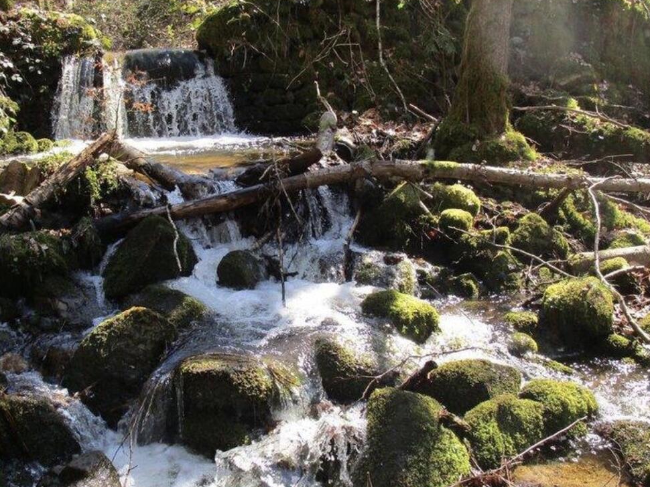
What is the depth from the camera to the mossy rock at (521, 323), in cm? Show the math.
Opposite edges: (504, 315), (538, 325)
Actual span across the line of sight ≈ 39.0 cm
Span in the image = √((538 - 504)² + (325 - 315)²) = 35 px
Focal length ≈ 570 px
Depth = focal length · actual span / span in the image = 570 · 39.0 / 35 = 635.1 cm
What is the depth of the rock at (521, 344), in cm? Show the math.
Opposite edges: (507, 344), (537, 344)
Actual span across the line of sight ≈ 31.9 cm
Span in the image = 537 - 507 = 30 px
Depth = focal length · actual span / span in the image = 570 · 31.9 / 30 = 606.1 cm
